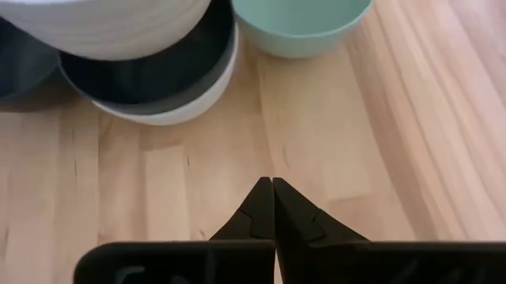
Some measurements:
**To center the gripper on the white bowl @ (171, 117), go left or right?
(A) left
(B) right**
A

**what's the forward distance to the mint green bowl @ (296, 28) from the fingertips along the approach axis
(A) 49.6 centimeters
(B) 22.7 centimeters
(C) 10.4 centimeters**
B

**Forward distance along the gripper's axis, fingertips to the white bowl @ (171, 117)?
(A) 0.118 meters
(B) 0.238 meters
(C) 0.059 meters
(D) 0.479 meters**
A

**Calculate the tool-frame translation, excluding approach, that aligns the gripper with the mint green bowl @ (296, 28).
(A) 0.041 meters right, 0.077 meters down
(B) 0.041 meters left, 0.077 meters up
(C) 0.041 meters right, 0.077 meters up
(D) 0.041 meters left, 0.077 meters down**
C

